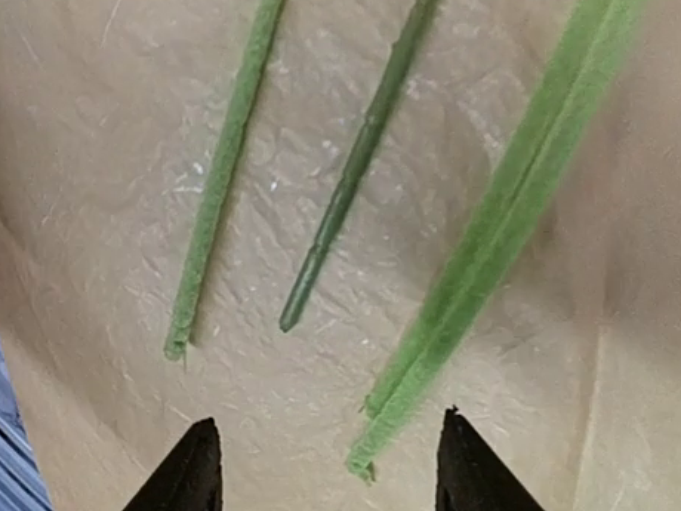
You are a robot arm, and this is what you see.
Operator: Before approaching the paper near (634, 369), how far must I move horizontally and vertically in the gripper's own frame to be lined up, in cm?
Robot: It's 9.7 centimeters to the right and 2.3 centimeters down.
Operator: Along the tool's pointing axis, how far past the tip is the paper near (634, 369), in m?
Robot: 0.033 meters forward.
